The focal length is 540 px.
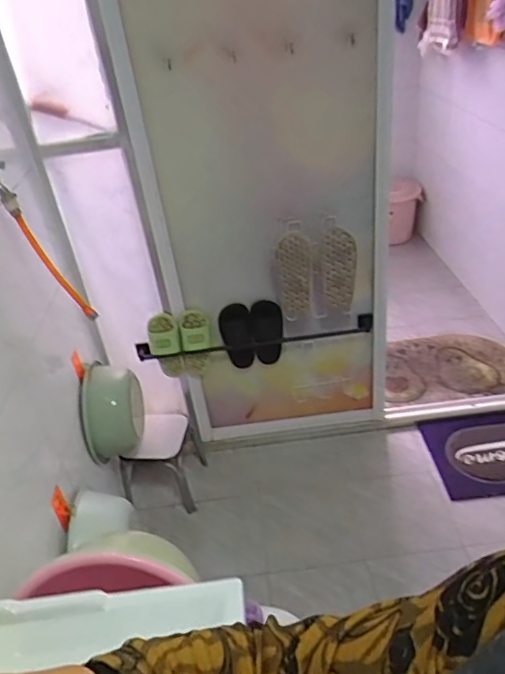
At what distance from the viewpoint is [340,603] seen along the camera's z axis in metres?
1.599

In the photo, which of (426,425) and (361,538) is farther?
(426,425)

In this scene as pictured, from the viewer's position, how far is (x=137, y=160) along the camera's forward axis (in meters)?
1.511

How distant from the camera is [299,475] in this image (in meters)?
1.817

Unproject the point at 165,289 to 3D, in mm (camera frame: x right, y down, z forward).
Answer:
(-281, -155, 1740)

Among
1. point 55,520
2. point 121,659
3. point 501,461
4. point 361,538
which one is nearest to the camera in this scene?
point 121,659

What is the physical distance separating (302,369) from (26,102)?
1.163 meters

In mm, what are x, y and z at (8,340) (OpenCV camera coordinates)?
(-691, 11, 1521)

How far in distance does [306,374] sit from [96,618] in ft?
4.081

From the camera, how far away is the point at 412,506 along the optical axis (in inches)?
69.07

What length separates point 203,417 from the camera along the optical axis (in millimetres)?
2006

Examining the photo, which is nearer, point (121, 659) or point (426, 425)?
point (121, 659)

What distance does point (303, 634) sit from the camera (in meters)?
0.357

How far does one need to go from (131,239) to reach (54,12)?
1.997 ft

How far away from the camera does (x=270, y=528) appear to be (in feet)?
5.876

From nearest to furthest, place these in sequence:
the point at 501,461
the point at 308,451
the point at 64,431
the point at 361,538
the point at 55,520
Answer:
the point at 55,520, the point at 64,431, the point at 361,538, the point at 501,461, the point at 308,451

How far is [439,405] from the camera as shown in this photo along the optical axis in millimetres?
2087

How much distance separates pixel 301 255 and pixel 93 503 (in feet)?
2.902

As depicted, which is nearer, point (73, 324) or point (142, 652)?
point (142, 652)

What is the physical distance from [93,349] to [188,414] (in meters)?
0.443

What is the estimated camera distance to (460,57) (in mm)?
2091

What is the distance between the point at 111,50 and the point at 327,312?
0.942 meters

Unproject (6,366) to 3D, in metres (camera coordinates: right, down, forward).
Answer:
(-0.622, 0.074, 1.354)
